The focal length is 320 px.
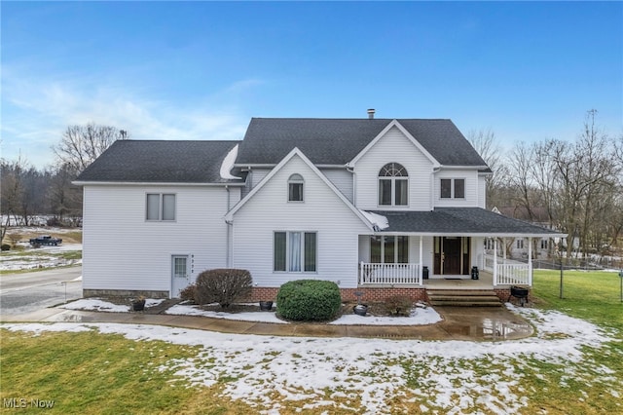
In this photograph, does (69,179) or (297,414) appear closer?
(297,414)

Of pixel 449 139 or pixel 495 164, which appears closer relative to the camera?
pixel 449 139

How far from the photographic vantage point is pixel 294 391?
631 centimetres

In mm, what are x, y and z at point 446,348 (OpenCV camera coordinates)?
(3658, 3817, 8594)

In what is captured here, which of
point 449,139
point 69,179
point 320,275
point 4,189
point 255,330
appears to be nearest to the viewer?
point 255,330

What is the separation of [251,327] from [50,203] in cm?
7597

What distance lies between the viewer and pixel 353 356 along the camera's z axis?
8.02 meters

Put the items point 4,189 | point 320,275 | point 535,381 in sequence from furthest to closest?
1. point 4,189
2. point 320,275
3. point 535,381

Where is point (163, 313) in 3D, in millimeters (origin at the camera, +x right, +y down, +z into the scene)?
(-5651, 4020, 12055)

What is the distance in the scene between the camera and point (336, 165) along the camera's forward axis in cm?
1605

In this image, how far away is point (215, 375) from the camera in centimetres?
695

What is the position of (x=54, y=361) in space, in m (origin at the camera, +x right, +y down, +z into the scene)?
(-6.24, 3.74, 7.68)

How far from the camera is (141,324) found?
1062 cm

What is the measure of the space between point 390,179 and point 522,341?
28.8 feet

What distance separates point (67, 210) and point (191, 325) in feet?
198

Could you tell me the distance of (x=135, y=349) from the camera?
844 centimetres

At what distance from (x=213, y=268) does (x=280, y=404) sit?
393 inches

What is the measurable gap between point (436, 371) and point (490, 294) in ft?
25.4

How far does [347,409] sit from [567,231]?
46542mm

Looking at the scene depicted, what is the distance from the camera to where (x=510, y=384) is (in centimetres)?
666

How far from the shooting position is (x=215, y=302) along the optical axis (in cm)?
1287

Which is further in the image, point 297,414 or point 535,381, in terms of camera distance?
point 535,381

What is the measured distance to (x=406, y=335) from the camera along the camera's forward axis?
31.6ft
